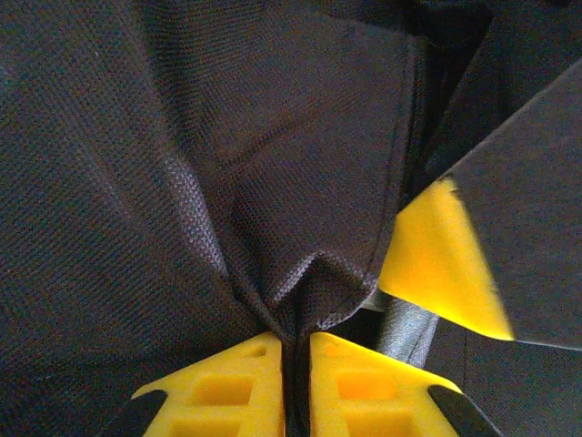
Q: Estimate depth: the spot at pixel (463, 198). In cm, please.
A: About 6.9 centimeters.
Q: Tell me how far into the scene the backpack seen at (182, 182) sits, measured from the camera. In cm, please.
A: About 8.3 centimeters from the camera.
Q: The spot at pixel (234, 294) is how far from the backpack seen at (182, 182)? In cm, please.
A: About 3.0 centimeters apart.
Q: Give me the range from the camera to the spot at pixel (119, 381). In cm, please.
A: Depth: 8.5 centimeters.
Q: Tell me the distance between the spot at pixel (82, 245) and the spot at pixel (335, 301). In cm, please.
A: Best guess: 5.8 centimeters.
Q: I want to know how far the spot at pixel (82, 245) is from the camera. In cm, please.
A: The depth is 7.9 centimeters.
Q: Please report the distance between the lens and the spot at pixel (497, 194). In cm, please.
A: The camera is 6.5 centimeters from the spot at pixel (497, 194).
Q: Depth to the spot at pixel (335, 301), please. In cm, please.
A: That's 8.3 centimeters.
